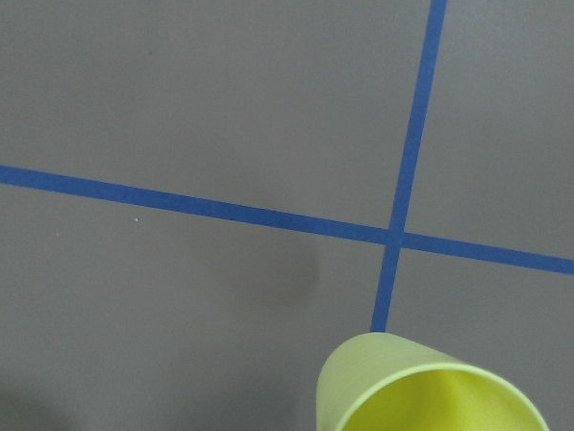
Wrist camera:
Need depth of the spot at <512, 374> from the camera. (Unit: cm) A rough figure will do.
29 centimetres, roughly.

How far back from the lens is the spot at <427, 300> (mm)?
Somewhere near 281 millimetres.

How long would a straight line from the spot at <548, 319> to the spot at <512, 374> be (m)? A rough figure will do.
Close to 0.04 metres.

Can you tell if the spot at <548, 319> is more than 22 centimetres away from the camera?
Yes.

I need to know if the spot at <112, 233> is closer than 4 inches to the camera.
No.

